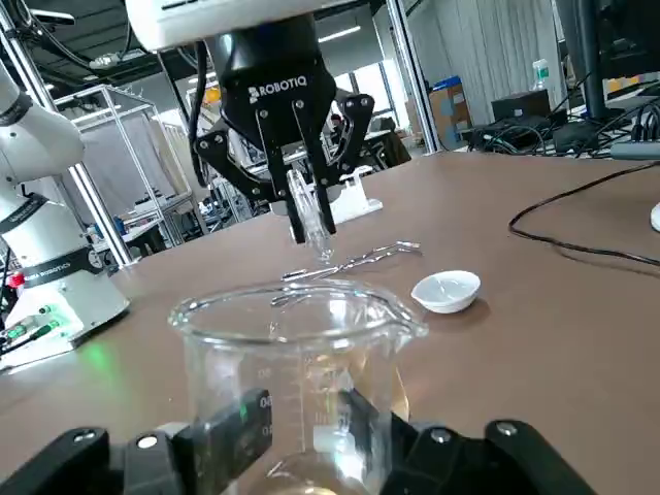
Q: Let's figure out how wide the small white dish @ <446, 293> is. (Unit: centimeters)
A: roughly 6.6cm
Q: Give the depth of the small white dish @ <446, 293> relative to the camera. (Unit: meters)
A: It's 0.404m away.
